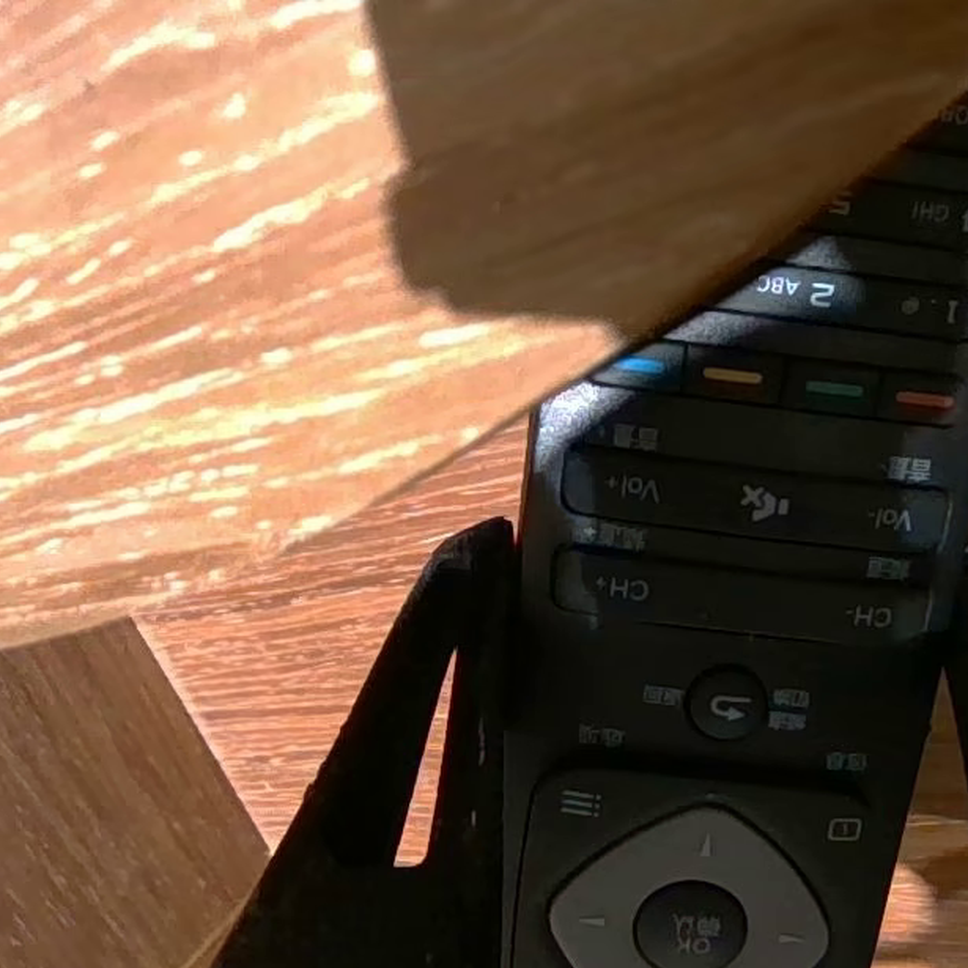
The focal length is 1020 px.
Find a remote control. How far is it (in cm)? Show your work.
Pixel: (754, 466)
Opposite edges: (524, 495), (953, 588)
Size in the image = √((953 - 524)² + (588 - 495)²) = 439 px
Physical size ≈ 4.2 cm
Depth = focal length · physical size / size in the image = 1020 · 4.2 / 439 = 9.8 cm
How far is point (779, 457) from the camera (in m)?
0.09
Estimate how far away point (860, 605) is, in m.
0.10
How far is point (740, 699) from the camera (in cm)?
9.9
